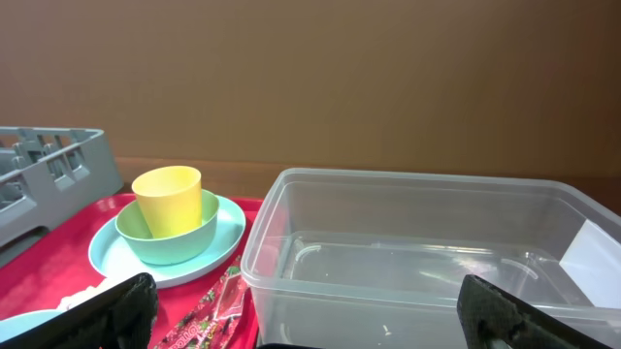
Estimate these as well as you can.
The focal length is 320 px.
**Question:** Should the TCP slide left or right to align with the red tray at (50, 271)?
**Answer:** left

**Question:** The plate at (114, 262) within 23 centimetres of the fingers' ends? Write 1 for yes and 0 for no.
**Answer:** 0

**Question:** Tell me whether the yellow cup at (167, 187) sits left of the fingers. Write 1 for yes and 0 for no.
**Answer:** 1

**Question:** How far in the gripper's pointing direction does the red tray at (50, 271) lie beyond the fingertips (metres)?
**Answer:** 0.199 metres

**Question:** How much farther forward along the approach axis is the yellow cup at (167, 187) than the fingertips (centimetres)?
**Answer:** 25.7 centimetres

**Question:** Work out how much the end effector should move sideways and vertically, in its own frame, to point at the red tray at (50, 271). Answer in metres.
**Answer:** left 0.290 metres, down 0.175 metres

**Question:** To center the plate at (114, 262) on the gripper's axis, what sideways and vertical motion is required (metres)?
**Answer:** left 0.223 metres, down 0.171 metres

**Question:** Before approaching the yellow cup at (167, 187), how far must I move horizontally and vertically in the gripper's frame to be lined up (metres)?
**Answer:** left 0.167 metres, down 0.098 metres

